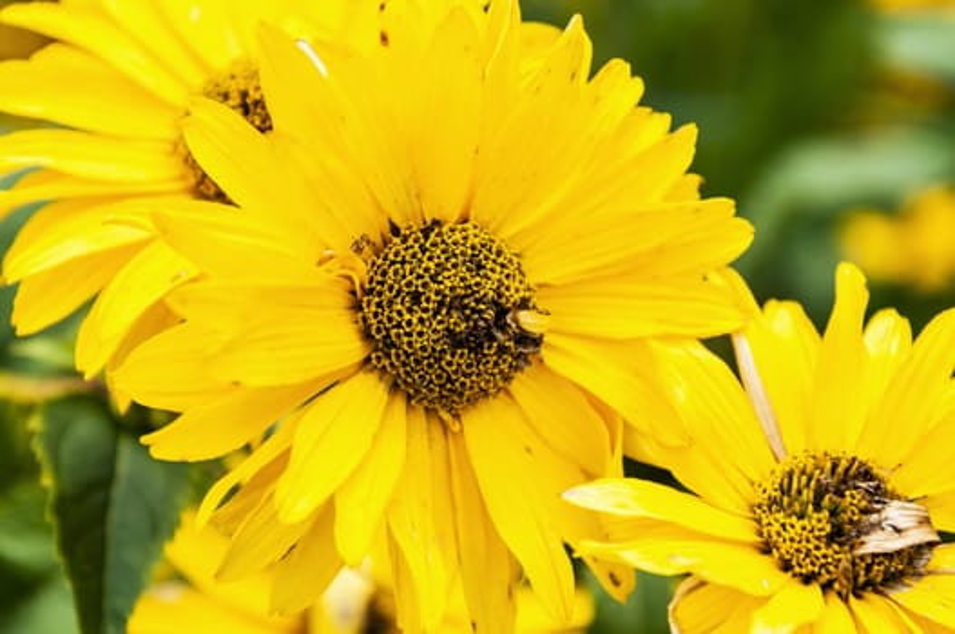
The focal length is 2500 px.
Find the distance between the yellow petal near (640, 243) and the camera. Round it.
23 centimeters
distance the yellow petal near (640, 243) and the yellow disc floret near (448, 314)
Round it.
2 centimeters
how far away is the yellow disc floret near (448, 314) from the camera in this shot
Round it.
23 centimeters
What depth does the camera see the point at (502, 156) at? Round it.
23 centimeters
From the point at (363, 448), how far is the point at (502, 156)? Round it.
3 centimeters
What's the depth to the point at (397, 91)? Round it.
22 centimeters
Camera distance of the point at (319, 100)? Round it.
22 centimeters
